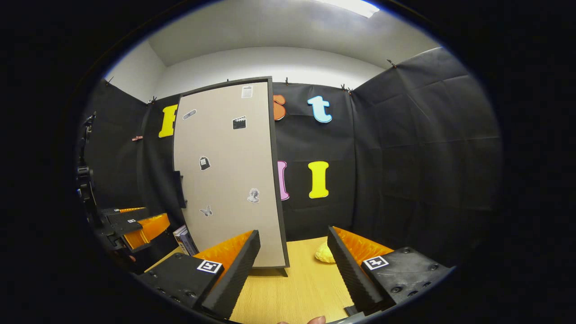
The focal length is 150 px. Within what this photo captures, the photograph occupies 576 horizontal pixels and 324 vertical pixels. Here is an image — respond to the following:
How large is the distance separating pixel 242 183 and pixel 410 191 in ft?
2.465

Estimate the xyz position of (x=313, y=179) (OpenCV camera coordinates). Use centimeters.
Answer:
(16.6, 10.9, 93.1)

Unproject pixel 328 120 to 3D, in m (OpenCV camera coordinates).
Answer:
(0.284, -0.361, 0.944)

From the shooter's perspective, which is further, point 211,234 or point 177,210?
point 177,210

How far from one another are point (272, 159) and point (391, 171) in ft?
2.227

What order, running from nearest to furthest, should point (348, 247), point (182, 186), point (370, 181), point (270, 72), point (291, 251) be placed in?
point (348, 247)
point (182, 186)
point (291, 251)
point (370, 181)
point (270, 72)

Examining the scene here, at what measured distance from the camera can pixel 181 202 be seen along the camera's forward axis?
32.7cm

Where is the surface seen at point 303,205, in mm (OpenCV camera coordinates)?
(102, 306, 924)

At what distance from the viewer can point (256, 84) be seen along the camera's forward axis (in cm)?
37.3

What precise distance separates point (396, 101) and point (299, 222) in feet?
3.507

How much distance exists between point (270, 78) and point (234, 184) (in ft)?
1.278

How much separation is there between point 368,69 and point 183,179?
6.820 ft

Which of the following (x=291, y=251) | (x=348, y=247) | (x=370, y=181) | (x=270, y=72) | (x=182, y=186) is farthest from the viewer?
(x=270, y=72)

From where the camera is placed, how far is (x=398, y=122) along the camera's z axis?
57.7cm

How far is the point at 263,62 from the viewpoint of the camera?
1.028 metres

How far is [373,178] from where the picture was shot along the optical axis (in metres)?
0.798

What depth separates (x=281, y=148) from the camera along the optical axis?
0.893 m

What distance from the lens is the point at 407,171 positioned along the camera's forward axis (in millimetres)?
541

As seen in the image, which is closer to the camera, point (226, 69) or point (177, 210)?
point (177, 210)

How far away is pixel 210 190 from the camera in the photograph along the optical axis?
0.356 m

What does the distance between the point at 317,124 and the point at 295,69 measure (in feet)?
2.274

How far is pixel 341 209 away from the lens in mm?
959
